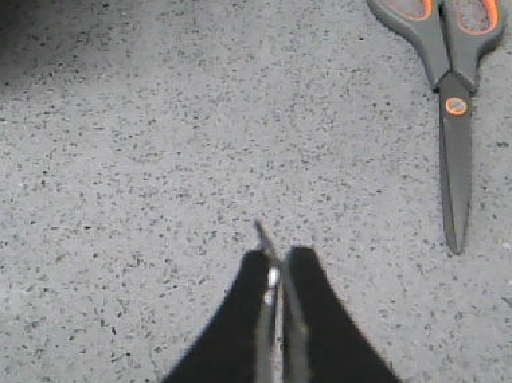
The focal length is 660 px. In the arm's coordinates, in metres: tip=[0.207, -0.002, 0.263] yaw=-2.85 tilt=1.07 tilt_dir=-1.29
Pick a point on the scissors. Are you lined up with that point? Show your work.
Scissors: at (450, 49)
Going straight down, the gripper lands: below the image
Gap right in the image ≈ 0.097 m
Gap up in the image ≈ 0.212 m
Image right, in the arm's axes = (cos(yaw), sin(yaw)) = (cos(-2.85), sin(-2.85)) = (-0.958, -0.287)
Image up, in the arm's axes = (-sin(yaw), cos(yaw)) = (0.287, -0.958)
Move = gap right · image right + gap up · image up = 0.097 · (-0.958, -0.287) + 0.212 · (0.287, -0.958) = (-0.032, -0.231) m
Target = tip + move = (0.207, -0.002) + (-0.032, -0.231) = (0.175, -0.233) m
Length of the move = √((-0.032)² + (-0.231)²) = 0.233 m
Lined up (within 0.02 m)? 0.233 ≥ 0.02, so no
